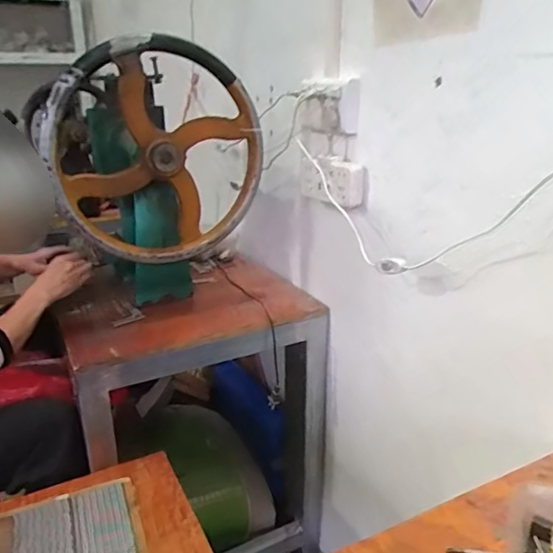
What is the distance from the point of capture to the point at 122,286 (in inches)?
47.36

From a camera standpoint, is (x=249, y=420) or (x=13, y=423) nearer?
(x=13, y=423)

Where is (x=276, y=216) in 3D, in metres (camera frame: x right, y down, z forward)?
(-0.001, -0.158, 1.333)

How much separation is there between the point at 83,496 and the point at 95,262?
499mm

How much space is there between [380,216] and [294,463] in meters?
0.717

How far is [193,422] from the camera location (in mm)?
1444

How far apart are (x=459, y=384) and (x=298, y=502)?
681mm

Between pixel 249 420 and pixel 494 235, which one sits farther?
pixel 249 420

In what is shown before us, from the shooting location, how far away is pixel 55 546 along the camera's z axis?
69.6 cm

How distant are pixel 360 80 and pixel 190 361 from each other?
56.2 cm

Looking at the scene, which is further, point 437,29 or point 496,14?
point 437,29

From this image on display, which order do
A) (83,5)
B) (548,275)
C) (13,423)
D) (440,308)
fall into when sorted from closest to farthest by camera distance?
(548,275)
(440,308)
(13,423)
(83,5)

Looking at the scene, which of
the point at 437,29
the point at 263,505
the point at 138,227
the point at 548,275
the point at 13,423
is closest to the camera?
the point at 548,275

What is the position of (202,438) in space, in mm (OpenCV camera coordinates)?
(-207, 451, 1413)

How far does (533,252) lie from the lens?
622 millimetres

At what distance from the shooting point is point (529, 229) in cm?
61.5

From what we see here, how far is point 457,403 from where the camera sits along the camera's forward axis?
799 millimetres

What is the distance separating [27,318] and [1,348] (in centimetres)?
9.3

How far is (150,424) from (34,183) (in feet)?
2.635

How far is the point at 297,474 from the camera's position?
1.266m

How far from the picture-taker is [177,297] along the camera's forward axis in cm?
107.8

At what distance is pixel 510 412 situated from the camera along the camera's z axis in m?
0.729

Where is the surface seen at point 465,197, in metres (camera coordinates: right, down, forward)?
(0.264, -0.110, 0.707)
